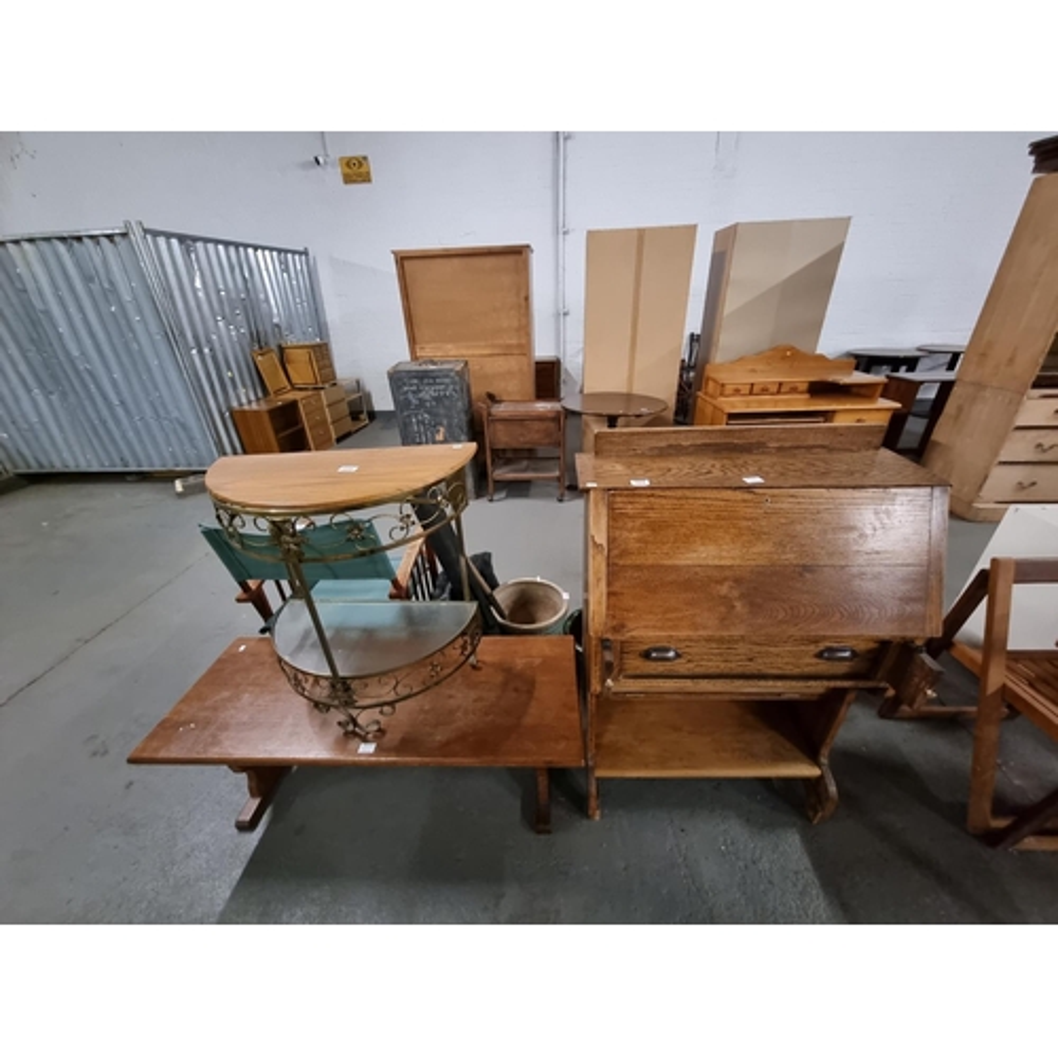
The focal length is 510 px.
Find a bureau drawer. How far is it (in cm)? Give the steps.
Pixel: (743, 659)
Edges: (614, 659), (883, 657)
Span in the image = √((883 - 614)² + (659 - 657)²) = 269 px
True span ≈ 55.4 cm
Distance = focal length × true span / span in the image = 510 × 55.4 / 269 = 105.0 cm
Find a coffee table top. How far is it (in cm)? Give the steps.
Pixel: (413, 735)
Edges: (134, 752), (574, 705)
Span in the image = √((574 - 134)² + (752 - 705)²) = 443 px
True span ≈ 105.0 cm
Distance = focal length × true span / span in the image = 510 × 105.0 / 443 = 120.9 cm
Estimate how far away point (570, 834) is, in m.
1.266
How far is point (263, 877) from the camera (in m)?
1.205
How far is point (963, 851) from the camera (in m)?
1.199
